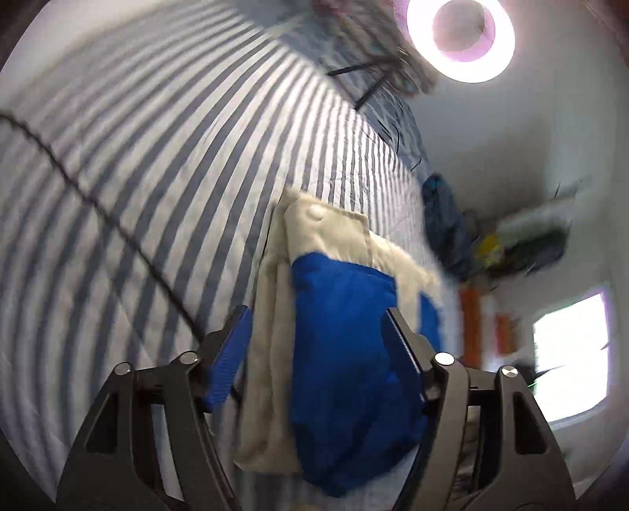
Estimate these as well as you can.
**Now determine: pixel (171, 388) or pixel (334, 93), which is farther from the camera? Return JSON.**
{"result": "pixel (334, 93)"}

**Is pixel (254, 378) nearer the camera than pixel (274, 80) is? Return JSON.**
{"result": true}

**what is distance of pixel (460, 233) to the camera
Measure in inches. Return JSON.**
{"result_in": 21.6}

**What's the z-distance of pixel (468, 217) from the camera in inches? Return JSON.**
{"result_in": 79.9}

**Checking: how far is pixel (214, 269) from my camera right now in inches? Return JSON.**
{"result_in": 6.6}

